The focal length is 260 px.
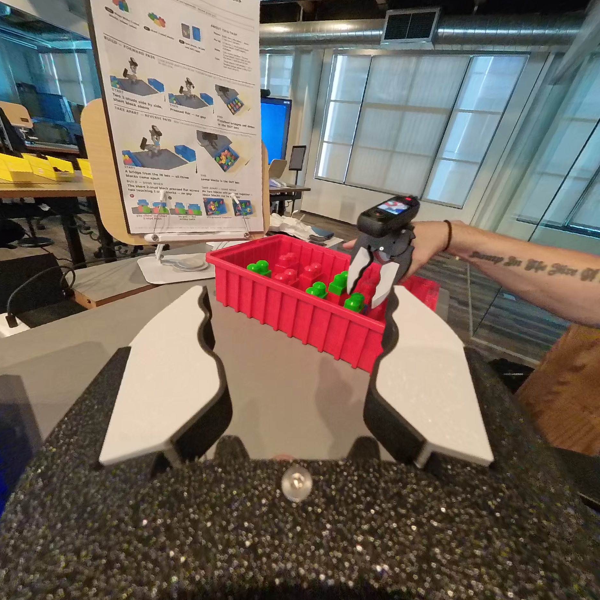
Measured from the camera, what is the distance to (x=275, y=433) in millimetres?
311

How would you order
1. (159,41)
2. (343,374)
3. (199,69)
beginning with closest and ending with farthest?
(343,374) → (159,41) → (199,69)

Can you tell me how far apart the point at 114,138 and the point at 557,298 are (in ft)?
2.479

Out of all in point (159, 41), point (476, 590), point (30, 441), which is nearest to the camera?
point (476, 590)

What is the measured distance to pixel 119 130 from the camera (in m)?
0.447

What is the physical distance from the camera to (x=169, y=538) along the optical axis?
42 millimetres

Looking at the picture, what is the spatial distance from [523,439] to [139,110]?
24.89 inches

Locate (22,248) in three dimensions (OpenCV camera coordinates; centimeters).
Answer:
(-247.9, -45.4, 233.7)

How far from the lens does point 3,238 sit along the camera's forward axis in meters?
1.524

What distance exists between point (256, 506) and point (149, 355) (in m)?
0.057

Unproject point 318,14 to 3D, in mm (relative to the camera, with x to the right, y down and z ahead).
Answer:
(308, -4672, 4314)

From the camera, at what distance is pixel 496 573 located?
0.126 feet

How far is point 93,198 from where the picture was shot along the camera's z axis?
5.324ft

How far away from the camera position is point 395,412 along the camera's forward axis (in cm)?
6.5

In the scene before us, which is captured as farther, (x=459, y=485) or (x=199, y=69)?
(x=199, y=69)

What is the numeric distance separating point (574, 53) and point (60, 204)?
4725mm

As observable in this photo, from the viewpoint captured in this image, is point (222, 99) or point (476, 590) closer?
point (476, 590)

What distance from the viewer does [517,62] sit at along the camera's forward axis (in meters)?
3.677

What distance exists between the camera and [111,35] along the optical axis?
16.23 inches

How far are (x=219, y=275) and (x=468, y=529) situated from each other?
519mm

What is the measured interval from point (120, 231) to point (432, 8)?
191.83 inches

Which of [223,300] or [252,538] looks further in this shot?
[223,300]

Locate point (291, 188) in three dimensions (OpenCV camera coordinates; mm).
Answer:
(-94, -1319, 3097)
